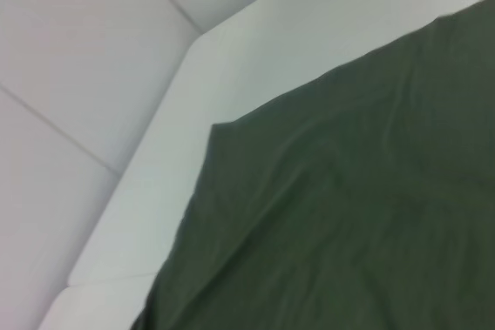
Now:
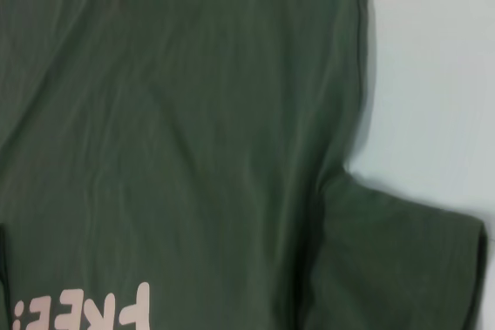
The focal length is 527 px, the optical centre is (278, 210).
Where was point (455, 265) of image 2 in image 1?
out of view
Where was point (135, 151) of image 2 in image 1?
out of view
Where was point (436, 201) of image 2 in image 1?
out of view
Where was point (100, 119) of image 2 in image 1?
[303, 290]
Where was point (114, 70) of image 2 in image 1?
[323, 242]
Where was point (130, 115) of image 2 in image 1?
[337, 292]
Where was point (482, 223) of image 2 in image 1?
out of view
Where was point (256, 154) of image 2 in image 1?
out of view
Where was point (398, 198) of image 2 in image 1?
out of view
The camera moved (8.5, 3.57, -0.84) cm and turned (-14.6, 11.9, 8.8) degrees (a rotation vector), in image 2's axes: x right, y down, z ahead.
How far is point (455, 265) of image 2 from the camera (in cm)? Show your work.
Match in image 1: out of view, so can't triangulate
Depth ≈ 26.5 cm
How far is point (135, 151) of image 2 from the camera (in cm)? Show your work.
Match in image 1: out of view, so can't triangulate
Depth ≈ 43.9 cm
